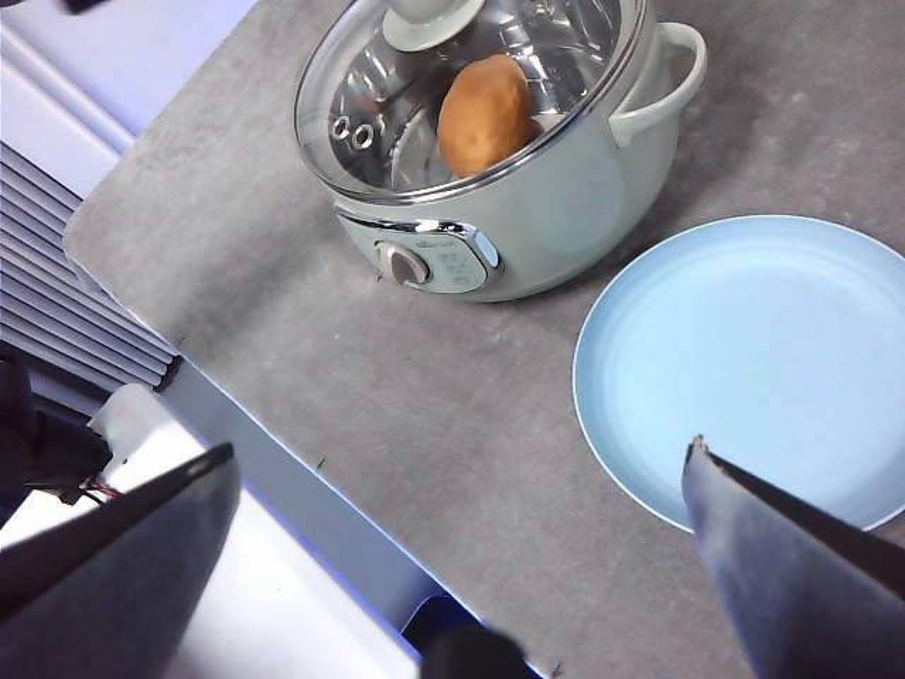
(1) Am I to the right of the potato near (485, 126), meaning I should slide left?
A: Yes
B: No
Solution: B: No
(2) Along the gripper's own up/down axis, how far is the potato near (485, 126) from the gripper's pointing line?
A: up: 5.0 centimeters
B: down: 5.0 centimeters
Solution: A: up: 5.0 centimeters
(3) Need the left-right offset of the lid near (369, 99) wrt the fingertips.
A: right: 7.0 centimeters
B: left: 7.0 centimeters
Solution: B: left: 7.0 centimeters
